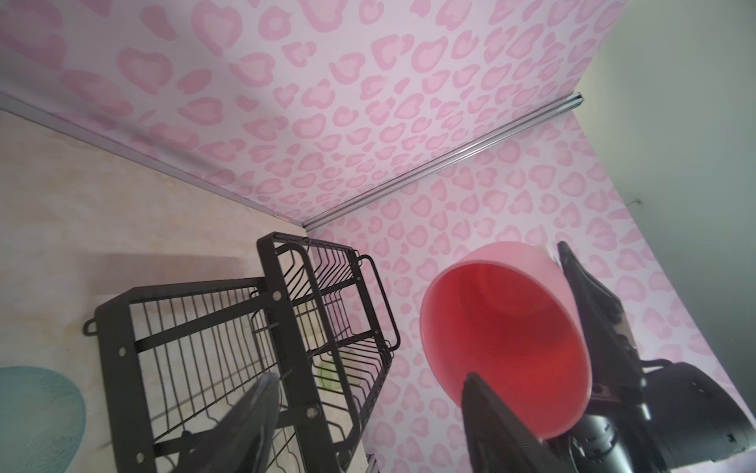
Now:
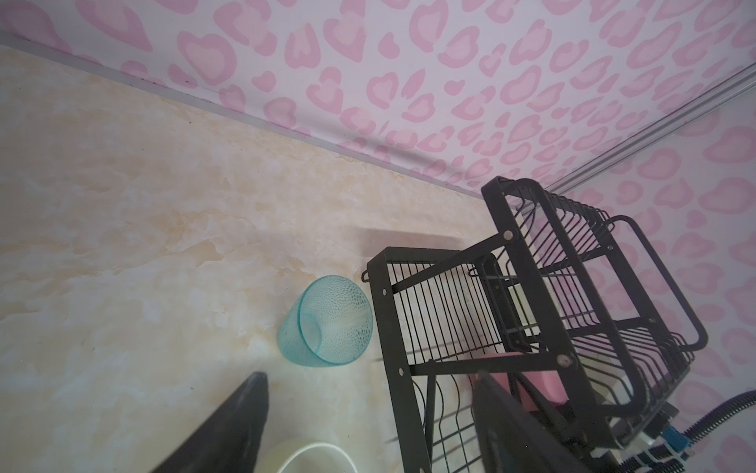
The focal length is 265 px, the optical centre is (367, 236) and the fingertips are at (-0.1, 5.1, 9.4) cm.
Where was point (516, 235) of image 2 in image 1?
[283, 295]
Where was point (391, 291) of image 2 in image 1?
[135, 350]
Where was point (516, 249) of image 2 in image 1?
[282, 310]
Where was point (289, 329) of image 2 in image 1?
out of view
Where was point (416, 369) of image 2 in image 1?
[163, 447]
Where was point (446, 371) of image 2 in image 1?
[201, 444]
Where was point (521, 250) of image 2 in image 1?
[286, 311]
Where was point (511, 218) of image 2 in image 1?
[281, 277]
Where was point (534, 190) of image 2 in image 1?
[301, 253]
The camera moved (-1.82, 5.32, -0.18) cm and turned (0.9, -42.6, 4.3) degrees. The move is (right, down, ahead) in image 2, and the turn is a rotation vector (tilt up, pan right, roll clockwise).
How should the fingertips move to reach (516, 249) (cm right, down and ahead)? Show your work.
In image 1: (282, 310)
Lens distortion: small, but non-square pixels can throw off triangulation
Depth ≈ 22.7 cm
Right of the camera = (x - centre x) · depth / focal length = (516 - 367) · 22.7 / 265 = 12.8 cm
Down from the camera = (y - centre y) · depth / focal length = (249 - 236) · 22.7 / 265 = 1.1 cm
From the fingertips = (right, down, depth) - fingertips = (12.8, 1.1, 22.7) - (-0.1, 5.1, 9.4) = (12.9, -4.0, 13.3) cm
If I closed now, would that point be between the fingertips? no
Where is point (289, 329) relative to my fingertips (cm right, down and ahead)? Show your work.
In image 1: out of view, so can't triangulate
Depth ≈ 26.0 cm
Right of the camera ≈ -7.7 cm
Down from the camera ≈ 8.6 cm
From the fingertips = (right, down, depth) - fingertips = (-7.7, 8.6, 26.0) - (-0.1, 5.1, 9.4) = (-7.6, 3.5, 16.6) cm
If I closed now, would that point be between the fingertips? no
